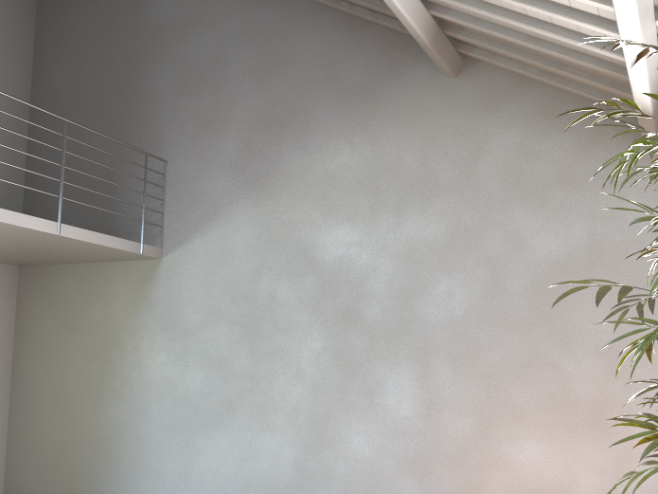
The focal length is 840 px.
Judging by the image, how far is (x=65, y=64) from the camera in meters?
9.87

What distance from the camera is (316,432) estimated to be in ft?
26.1

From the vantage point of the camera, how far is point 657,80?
563 centimetres

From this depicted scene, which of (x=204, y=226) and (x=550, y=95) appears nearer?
(x=550, y=95)

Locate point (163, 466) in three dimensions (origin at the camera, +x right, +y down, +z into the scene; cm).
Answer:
(-167, 222, 855)

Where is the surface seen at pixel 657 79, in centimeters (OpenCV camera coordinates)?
(224, -114, 562)

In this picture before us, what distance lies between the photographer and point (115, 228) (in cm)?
924

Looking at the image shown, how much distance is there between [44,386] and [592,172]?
6.17 metres

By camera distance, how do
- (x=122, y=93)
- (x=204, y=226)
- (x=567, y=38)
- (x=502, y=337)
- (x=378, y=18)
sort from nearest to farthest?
(x=567, y=38) < (x=502, y=337) < (x=378, y=18) < (x=204, y=226) < (x=122, y=93)

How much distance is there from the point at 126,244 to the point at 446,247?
3.16m

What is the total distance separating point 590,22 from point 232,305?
180 inches

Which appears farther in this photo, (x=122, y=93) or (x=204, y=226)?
(x=122, y=93)

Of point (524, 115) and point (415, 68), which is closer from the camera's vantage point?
point (524, 115)

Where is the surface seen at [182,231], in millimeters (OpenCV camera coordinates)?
(-1528, -157, 8884)

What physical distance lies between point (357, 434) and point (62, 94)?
206 inches

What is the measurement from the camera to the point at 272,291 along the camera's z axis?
329 inches

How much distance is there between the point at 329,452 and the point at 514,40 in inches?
160

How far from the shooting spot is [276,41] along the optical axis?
877cm

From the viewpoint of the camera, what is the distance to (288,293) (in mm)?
8283

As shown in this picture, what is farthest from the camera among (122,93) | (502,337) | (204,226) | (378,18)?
(122,93)

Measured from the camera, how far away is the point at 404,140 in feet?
26.3

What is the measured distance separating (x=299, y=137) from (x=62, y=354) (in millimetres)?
3515

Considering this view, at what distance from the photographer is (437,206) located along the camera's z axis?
25.5 ft
